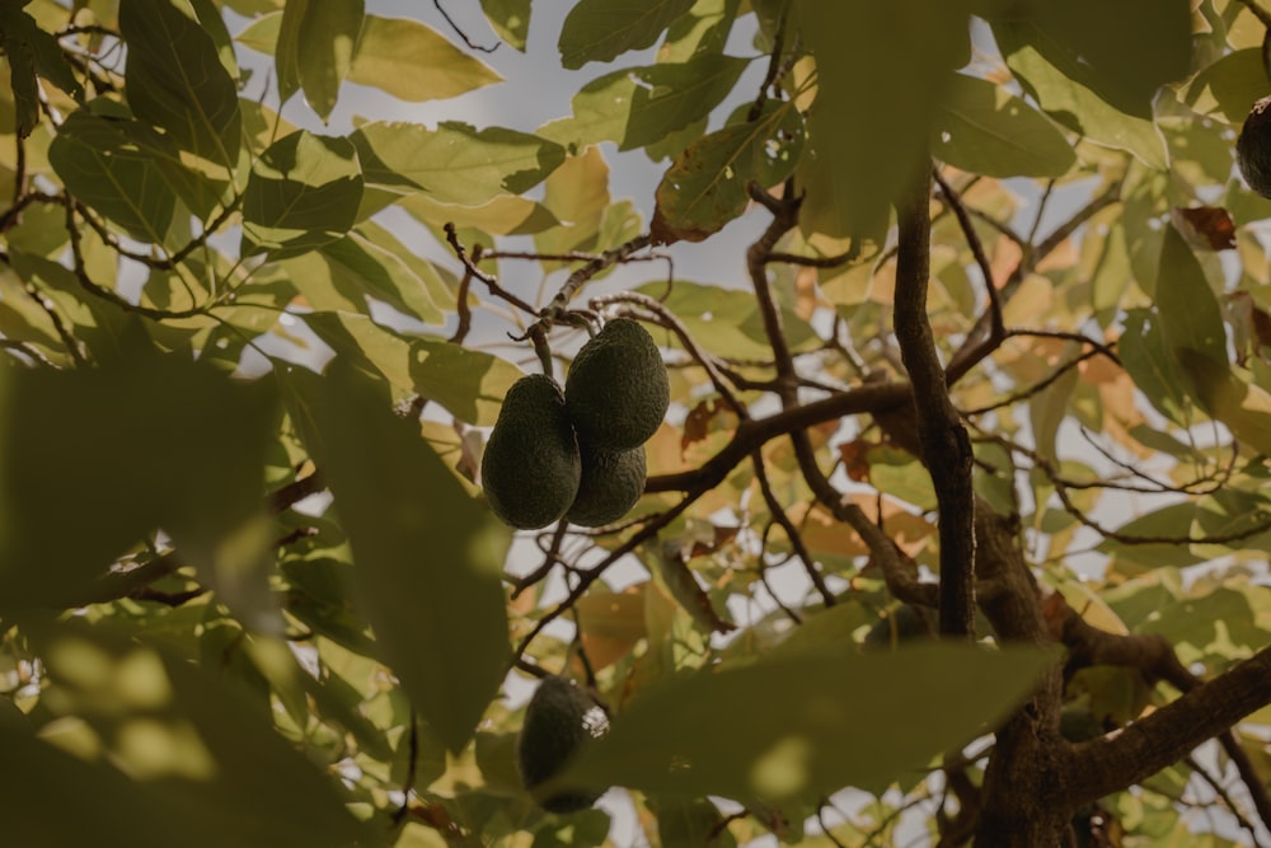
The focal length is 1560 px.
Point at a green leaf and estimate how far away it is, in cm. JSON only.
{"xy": [807, 721], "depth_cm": 51.2}
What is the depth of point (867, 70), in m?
0.483
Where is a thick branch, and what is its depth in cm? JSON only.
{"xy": [937, 416], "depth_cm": 101.3}
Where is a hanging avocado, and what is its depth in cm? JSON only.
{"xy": [558, 741], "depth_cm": 118.3}
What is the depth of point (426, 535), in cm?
52.8
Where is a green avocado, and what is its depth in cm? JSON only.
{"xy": [531, 457], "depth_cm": 100.5}
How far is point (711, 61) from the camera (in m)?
1.131
